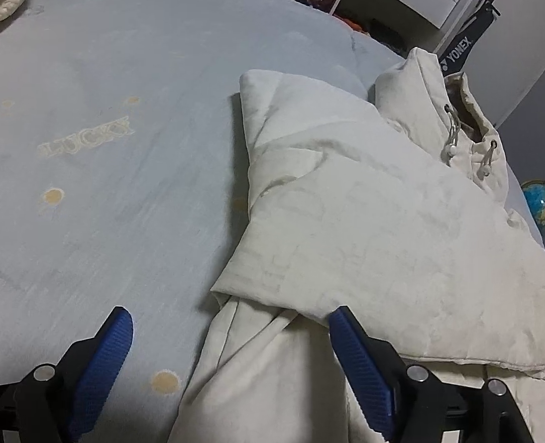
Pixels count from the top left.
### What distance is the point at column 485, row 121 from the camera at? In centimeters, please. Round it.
The depth is 37 centimeters.

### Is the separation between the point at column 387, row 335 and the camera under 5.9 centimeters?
no

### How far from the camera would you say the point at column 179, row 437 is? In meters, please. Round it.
Its depth is about 0.08 meters.

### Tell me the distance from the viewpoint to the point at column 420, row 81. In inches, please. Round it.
Its depth is about 14 inches.

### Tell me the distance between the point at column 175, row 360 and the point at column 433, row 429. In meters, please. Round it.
It's about 0.11 meters.

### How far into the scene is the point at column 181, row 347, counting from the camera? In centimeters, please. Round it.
Approximately 12 centimeters.

